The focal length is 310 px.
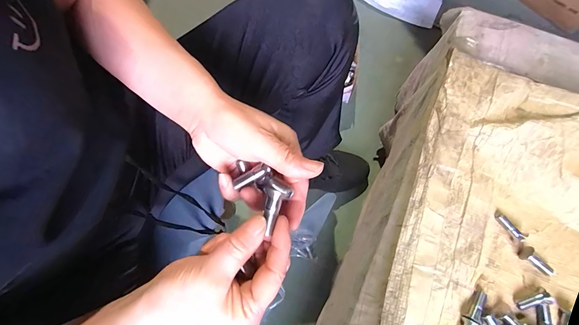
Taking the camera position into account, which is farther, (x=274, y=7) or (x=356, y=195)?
(x=356, y=195)

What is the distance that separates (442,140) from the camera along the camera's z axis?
1.318 ft

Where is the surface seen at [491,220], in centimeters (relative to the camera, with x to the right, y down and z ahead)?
(24.9, 7.2, 38.4)

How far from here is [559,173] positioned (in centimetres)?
38.4

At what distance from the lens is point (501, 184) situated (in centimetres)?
39.9

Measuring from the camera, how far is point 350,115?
0.77m

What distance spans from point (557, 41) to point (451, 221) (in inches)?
13.78

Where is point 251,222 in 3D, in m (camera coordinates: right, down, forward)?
(-0.028, 0.044, 0.229)

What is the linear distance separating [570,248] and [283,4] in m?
0.45

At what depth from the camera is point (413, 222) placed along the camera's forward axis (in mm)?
372

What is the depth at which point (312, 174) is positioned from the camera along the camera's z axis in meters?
0.23

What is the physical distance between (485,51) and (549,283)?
0.32m

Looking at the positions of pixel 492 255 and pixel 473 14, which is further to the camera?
pixel 473 14

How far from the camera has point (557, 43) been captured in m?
0.47

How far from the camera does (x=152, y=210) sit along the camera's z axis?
421 mm

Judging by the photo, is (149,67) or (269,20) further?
(269,20)

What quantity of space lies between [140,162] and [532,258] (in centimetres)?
46.9

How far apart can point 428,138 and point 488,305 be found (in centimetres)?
20.8

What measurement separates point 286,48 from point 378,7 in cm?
67.0

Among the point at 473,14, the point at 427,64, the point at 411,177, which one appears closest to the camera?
the point at 411,177

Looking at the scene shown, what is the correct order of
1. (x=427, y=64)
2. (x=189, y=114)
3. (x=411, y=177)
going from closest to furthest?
1. (x=189, y=114)
2. (x=411, y=177)
3. (x=427, y=64)

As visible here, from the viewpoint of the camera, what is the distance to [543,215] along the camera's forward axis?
39.6 cm

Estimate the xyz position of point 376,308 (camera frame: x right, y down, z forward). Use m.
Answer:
(0.100, 0.169, 0.359)
